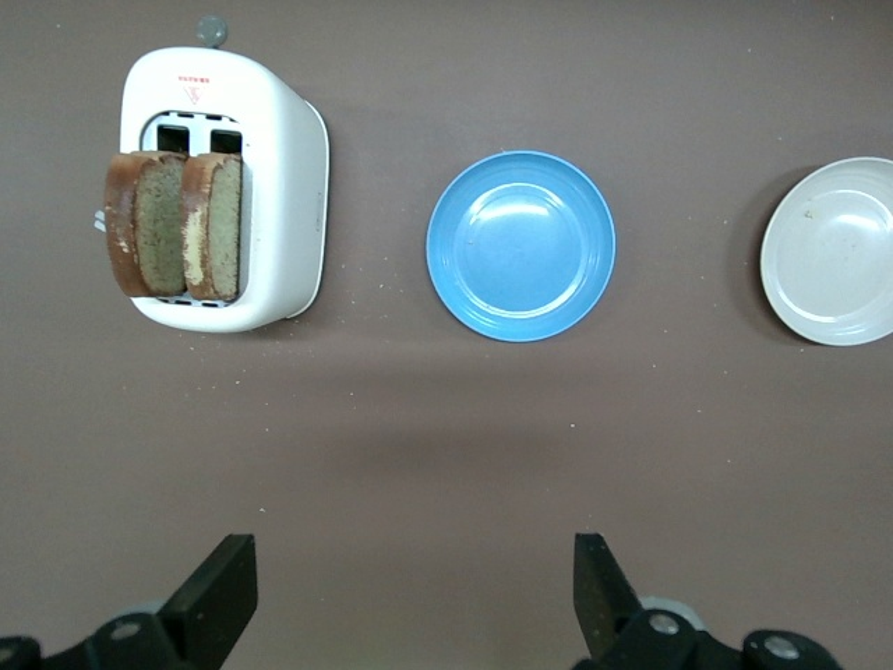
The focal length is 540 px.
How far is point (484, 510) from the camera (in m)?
0.643
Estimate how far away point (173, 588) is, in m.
0.659
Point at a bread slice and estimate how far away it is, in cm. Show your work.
Location: (144, 243)
Endpoints: (145, 152), (145, 295)
Size in the image = 295 − 152 = 143 px
Actual size ≈ 9.8 cm
Distance from the camera = focal length × actual size ÷ size in the image = 540 × 9.8 ÷ 143 = 37.0 cm
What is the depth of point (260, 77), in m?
0.414
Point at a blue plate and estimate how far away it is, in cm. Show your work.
Location: (522, 243)
Endpoints: (521, 151), (521, 341)
Size in the image = 341 − 151 = 190 px
Actual size ≈ 19.7 cm
Distance from the camera = focal length × actual size ÷ size in the image = 540 × 19.7 ÷ 190 = 56.0 cm
